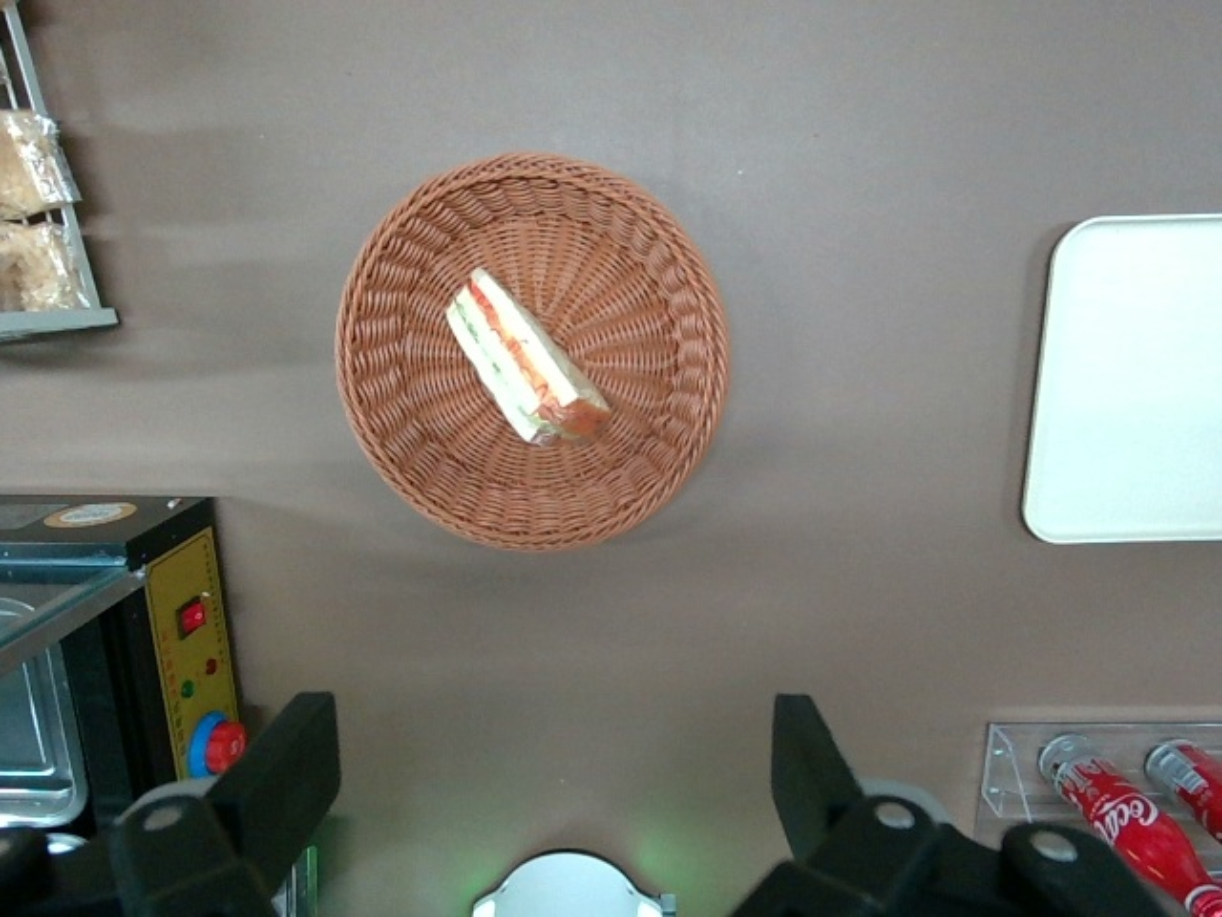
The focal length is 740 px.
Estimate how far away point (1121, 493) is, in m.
0.624
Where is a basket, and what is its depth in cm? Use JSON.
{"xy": [394, 447], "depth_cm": 58.3}
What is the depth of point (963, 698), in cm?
67.8
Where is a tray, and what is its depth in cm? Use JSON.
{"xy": [1138, 383], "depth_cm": 60.1}
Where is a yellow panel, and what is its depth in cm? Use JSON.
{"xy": [189, 640], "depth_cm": 59.9}
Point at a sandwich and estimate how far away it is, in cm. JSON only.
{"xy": [520, 358], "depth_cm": 50.6}
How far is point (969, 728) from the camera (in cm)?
68.6
